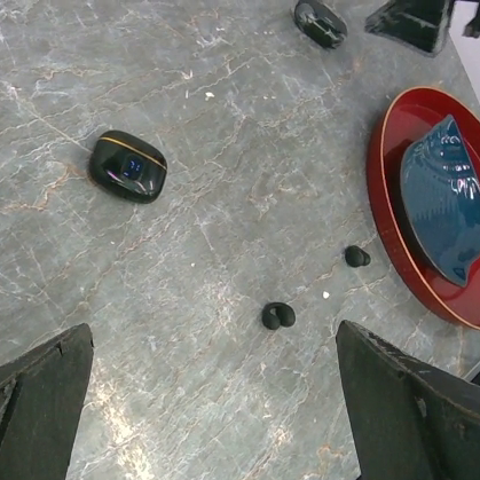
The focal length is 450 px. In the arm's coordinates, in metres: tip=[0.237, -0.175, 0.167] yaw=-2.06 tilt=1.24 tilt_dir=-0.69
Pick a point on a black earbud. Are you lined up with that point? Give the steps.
Black earbud: at (277, 314)
Where the gripper would land if lowered straight down: (89, 373)
Offset right in the picture: about 0.147 m
Offset up in the picture: about 0.054 m
Picture right, in the arm's axes = (cos(yaw), sin(yaw)) = (cos(-2.06), sin(-2.06)) = (-0.470, -0.883)
Picture up, in the arm's axes = (-sin(yaw), cos(yaw)) = (0.883, -0.470)
Move = offset right * picture right + offset up * picture up = 0.147 * (-0.470, -0.883) + 0.054 * (0.883, -0.470) = (-0.021, -0.155) m
New position = tip + move = (0.237, -0.175) + (-0.021, -0.155) = (0.216, -0.330) m
Distance to move = sqrt((-0.021)^2 + (-0.155)^2) = 0.156 m
Lined up (within 0.02 m)? 0.156 >= 0.02, so no
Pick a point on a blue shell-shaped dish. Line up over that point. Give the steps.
Blue shell-shaped dish: at (446, 206)
Where the gripper would land if lowered straight down: (89, 373)
Offset right in the picture: about 0.374 m
Offset up in the picture: about 0.199 m
Picture right, in the arm's axes = (cos(yaw), sin(yaw)) = (cos(-2.06), sin(-2.06)) = (-0.470, -0.883)
Picture up, in the arm's axes = (-sin(yaw), cos(yaw)) = (0.883, -0.470)
Move = offset right * picture right + offset up * picture up = 0.374 * (-0.470, -0.883) + 0.199 * (0.883, -0.470) = (0.000, -0.424) m
New position = tip + move = (0.237, -0.175) + (0.000, -0.424) = (0.237, -0.599) m
Distance to move = sqrt(0.000^2 + (-0.424)^2) = 0.424 m
Lined up to begin with (within 0.02 m)? 0.424 >= 0.02, so no
